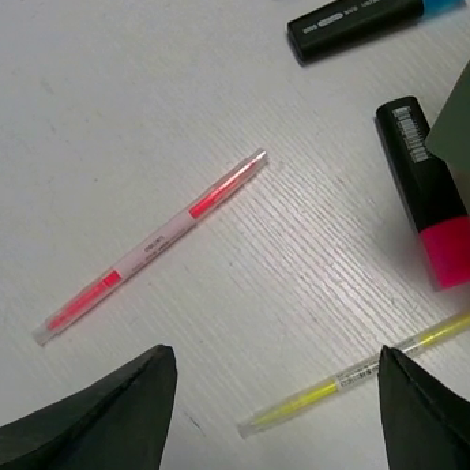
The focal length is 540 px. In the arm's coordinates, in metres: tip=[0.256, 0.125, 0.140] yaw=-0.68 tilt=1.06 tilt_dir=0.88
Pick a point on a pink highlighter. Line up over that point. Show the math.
Pink highlighter: pixel (431, 214)
Going straight down, the gripper lands at: (277, 375)
Gap right in the image ≈ 0.077 m
Gap up in the image ≈ 0.083 m
Image right, in the arm's axes = (cos(yaw), sin(yaw)) = (cos(-0.68), sin(-0.68)) = (0.778, -0.629)
Image up, in the arm's axes = (-sin(yaw), cos(yaw)) = (0.629, 0.778)
Move = gap right × image right + gap up × image up = 0.077 × (0.778, -0.629) + 0.083 × (0.629, 0.778) = (0.112, 0.016) m
New position = tip + move = (0.256, 0.125) + (0.112, 0.016) = (0.368, 0.141) m
Distance to move = √(0.112² + 0.016²) = 0.113 m
Already lined up (within 0.02 m)? 0.113 ≥ 0.02, so no
